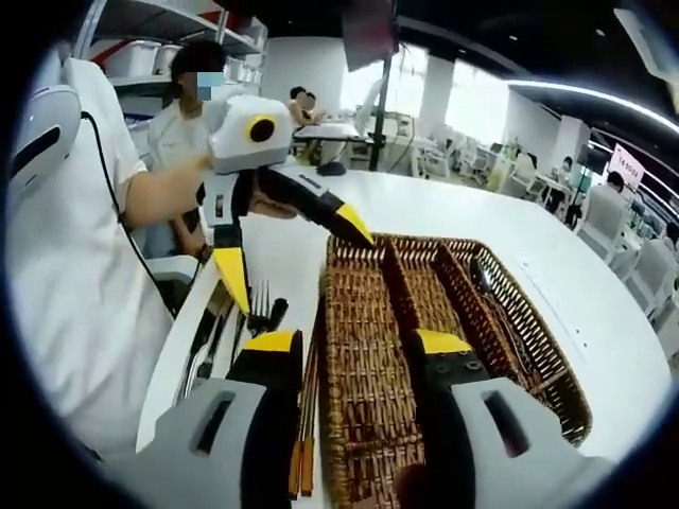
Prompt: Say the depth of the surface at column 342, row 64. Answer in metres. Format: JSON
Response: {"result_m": 3.00}

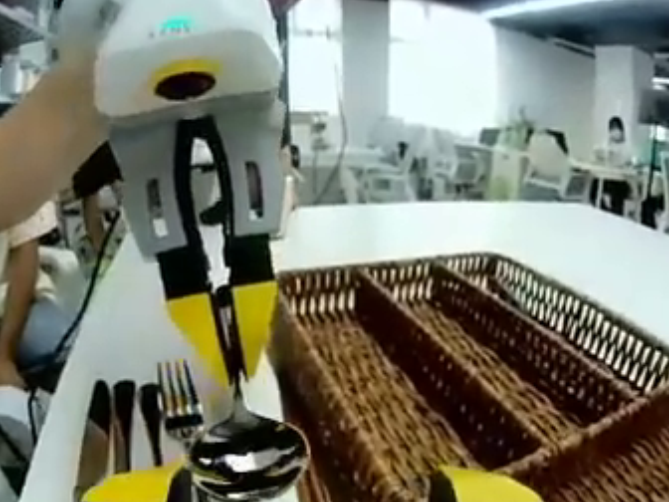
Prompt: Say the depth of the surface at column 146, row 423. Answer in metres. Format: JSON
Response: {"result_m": 0.23}

